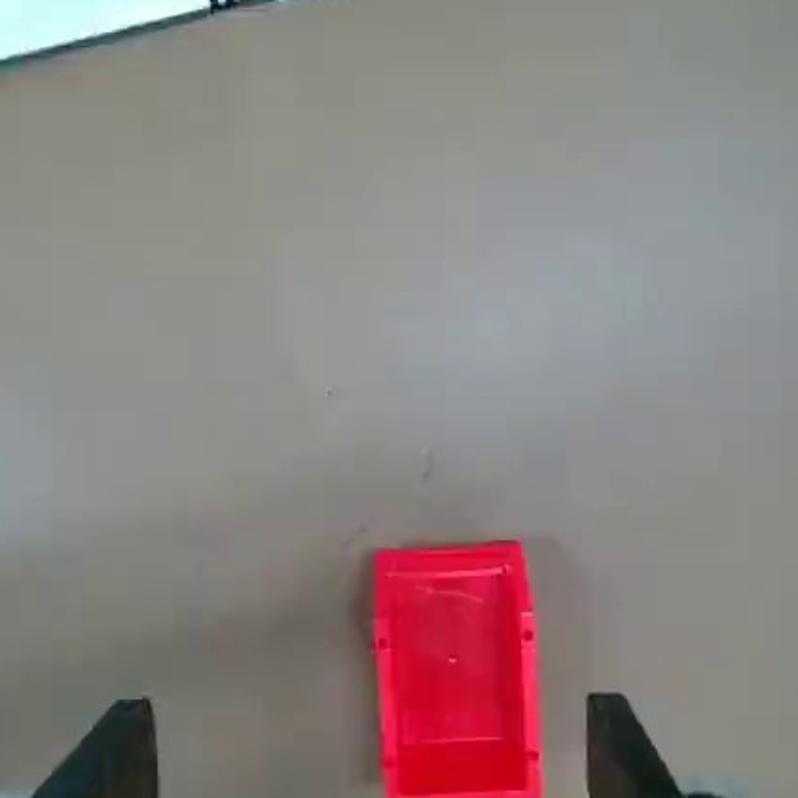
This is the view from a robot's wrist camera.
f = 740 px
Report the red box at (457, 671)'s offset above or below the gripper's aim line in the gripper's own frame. It's 16.9 cm down.
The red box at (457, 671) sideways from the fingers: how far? From here, 3.8 cm to the right.
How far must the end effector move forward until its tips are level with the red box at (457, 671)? Roughly 39.8 cm.
